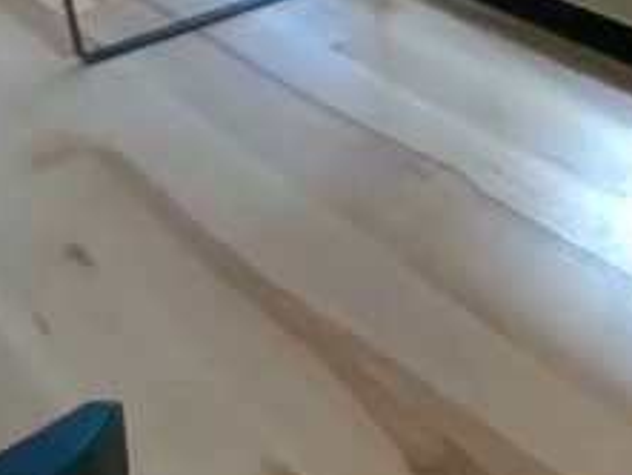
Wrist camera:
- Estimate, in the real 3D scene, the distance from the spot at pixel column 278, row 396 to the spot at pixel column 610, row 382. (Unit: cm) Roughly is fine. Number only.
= 11
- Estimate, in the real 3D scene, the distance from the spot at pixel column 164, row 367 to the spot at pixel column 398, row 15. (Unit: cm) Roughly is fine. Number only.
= 29
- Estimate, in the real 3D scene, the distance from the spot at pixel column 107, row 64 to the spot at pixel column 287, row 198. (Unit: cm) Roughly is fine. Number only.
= 17
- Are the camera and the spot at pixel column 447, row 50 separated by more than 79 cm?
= No.
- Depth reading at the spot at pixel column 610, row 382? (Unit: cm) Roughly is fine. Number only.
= 29
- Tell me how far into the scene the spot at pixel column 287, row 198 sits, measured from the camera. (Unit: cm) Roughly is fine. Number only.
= 39
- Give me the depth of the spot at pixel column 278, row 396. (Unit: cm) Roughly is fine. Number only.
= 30
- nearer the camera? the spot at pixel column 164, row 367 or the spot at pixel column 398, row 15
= spot at pixel column 164, row 367
